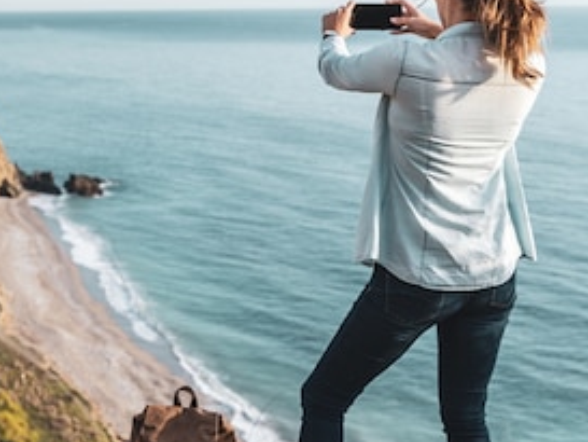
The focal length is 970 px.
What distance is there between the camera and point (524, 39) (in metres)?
3.58

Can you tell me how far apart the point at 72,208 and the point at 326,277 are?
16384 mm

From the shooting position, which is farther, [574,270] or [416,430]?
[574,270]

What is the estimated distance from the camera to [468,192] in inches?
149

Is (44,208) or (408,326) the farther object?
(44,208)

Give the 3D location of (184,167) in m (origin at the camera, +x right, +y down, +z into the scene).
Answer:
(-6.16, -3.02, 53.90)

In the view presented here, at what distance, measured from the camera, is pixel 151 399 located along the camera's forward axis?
22837 mm

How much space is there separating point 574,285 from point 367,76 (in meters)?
32.0

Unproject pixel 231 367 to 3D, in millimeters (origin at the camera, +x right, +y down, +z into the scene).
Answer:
(-1702, 3972, 26193)

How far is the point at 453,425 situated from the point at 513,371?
23445 millimetres

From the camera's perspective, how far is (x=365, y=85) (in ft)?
11.8

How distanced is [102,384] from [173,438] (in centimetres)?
1932

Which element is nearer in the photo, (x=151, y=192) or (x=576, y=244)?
(x=576, y=244)

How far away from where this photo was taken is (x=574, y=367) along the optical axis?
89.9ft

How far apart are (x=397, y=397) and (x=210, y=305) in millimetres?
8562

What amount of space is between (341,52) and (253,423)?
18.6 metres

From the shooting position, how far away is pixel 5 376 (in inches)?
781

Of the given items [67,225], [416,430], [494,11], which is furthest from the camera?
[67,225]

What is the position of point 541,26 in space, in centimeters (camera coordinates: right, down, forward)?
(86, -69, 362)

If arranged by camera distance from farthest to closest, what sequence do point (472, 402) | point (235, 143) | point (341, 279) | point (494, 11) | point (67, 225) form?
point (235, 143)
point (67, 225)
point (341, 279)
point (472, 402)
point (494, 11)

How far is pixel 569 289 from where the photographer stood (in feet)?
111

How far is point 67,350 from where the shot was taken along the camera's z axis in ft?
82.9

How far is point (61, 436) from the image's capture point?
59.4 feet
